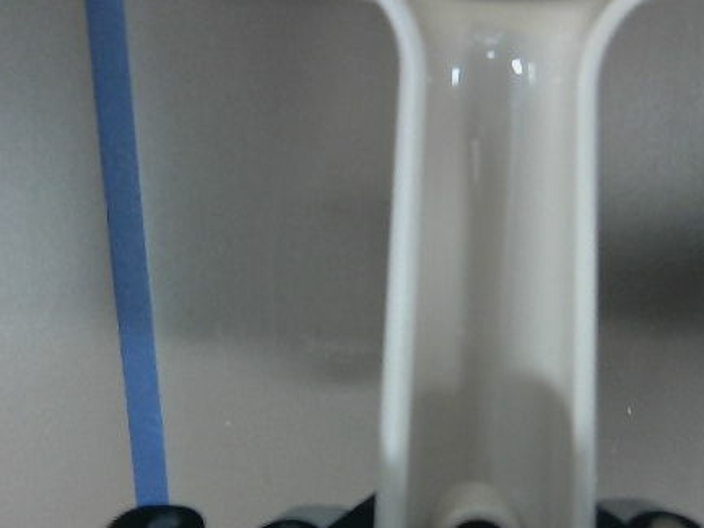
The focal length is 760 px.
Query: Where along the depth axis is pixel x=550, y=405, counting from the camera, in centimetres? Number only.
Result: 12.9
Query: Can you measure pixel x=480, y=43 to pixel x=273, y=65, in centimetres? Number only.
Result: 6.6
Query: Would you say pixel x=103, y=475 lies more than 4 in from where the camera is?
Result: yes
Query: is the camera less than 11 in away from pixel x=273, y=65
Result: yes
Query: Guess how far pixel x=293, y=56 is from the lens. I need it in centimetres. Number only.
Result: 19.6
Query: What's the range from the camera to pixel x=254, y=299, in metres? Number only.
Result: 0.212
